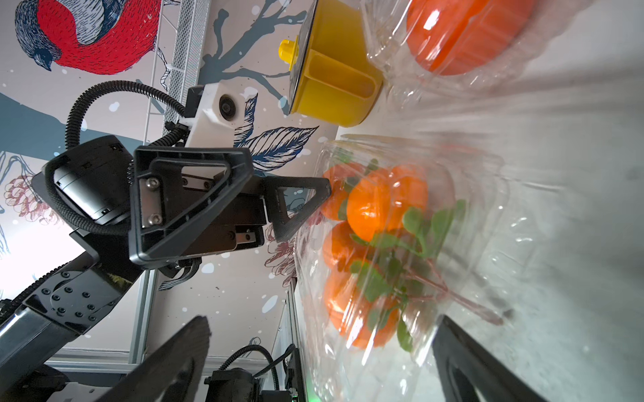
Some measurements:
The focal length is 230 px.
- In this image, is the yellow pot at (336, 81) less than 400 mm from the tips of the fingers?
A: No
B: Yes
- B
